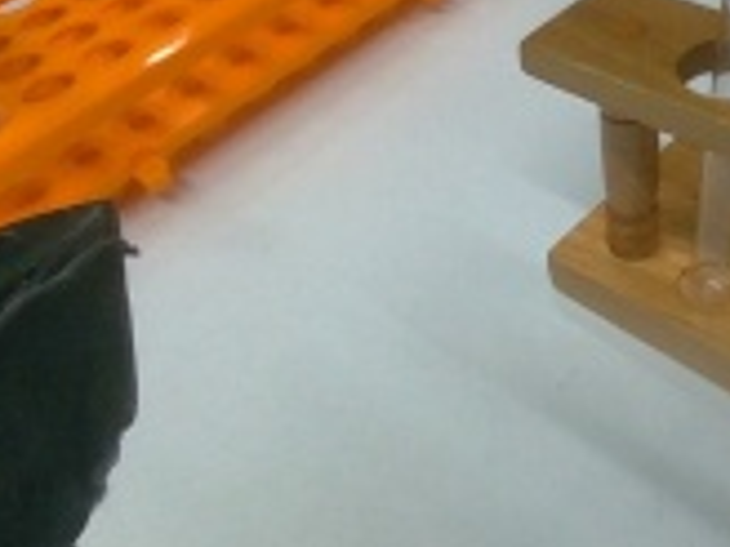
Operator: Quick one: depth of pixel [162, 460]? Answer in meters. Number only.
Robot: 0.267
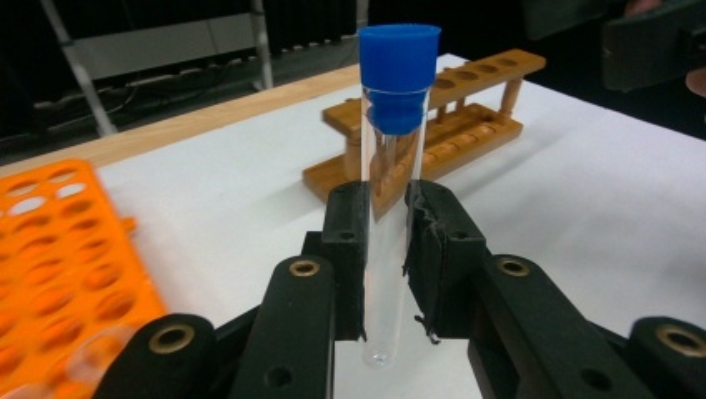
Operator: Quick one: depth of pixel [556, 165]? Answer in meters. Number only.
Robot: 0.358
